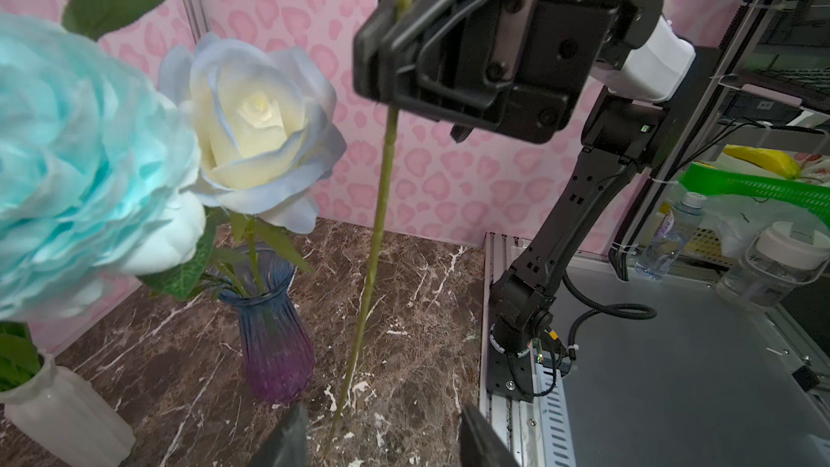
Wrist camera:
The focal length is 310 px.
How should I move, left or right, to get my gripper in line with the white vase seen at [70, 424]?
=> That's left.
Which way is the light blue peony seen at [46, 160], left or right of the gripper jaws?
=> Left, I think.
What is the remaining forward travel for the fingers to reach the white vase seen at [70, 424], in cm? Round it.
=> Estimated 16 centimetres.
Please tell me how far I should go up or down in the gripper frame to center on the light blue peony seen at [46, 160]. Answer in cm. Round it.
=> Shift 7 centimetres up.
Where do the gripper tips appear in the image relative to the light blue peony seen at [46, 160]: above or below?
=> The gripper tips appear below the light blue peony seen at [46, 160] in the image.
